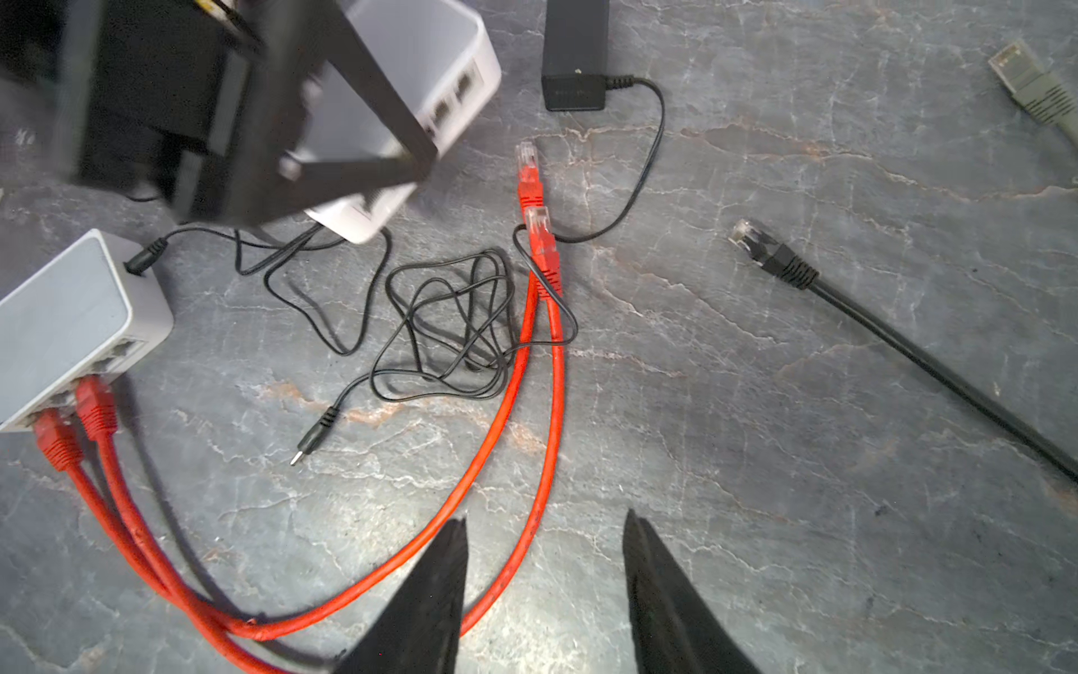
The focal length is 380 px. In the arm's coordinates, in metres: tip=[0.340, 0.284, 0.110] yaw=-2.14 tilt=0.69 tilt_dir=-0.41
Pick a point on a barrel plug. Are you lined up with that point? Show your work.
Barrel plug: pixel (309, 441)
Going straight down, the gripper lands at: (567, 476)
Gap right in the image ≈ -0.135 m
Gap up in the image ≈ 0.017 m
Image right, in the arm's axes = (cos(yaw), sin(yaw)) = (cos(-2.14), sin(-2.14)) = (-0.539, -0.842)
Image up, in the arm's axes = (-sin(yaw), cos(yaw)) = (0.842, -0.539)
Move = gap right * image right + gap up * image up = -0.135 * (-0.539, -0.842) + 0.017 * (0.842, -0.539) = (0.087, 0.105) m
Target = tip + move = (0.340, 0.284) + (0.087, 0.105) = (0.427, 0.389) m
Distance to move = sqrt(0.087^2 + 0.105^2) = 0.136 m
Lined up (within 0.02 m)? 0.136 >= 0.02, so no
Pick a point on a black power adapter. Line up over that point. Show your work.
Black power adapter: pixel (575, 57)
Going straight down, the gripper lands at: (567, 476)
Gap right in the image ≈ 0.011 m
Gap up in the image ≈ 0.200 m
Image right, in the arm's axes = (cos(yaw), sin(yaw)) = (cos(-2.14), sin(-2.14)) = (-0.539, -0.842)
Image up, in the arm's axes = (-sin(yaw), cos(yaw)) = (0.842, -0.539)
Move = gap right * image right + gap up * image up = 0.011 * (-0.539, -0.842) + 0.200 * (0.842, -0.539) = (0.162, -0.117) m
Target = tip + move = (0.340, 0.284) + (0.162, -0.117) = (0.502, 0.167) m
Distance to move = sqrt(0.162^2 + (-0.117)^2) = 0.200 m
Lined up before the move (within 0.02 m)? 0.200 >= 0.02, so no
